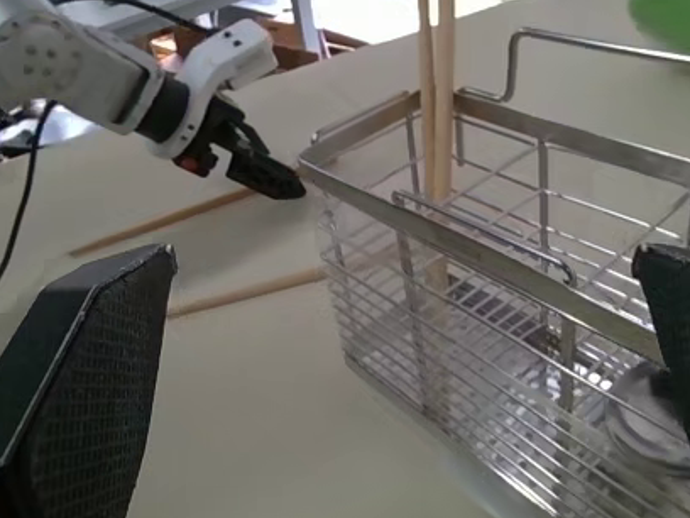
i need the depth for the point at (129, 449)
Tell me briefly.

Relative to the camera, the point at (129, 449) sits at a depth of 7.9 centimeters.

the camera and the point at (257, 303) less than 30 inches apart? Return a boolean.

true

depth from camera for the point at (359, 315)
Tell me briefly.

The distance between the lens and the point at (359, 315) is 35.0 centimeters.

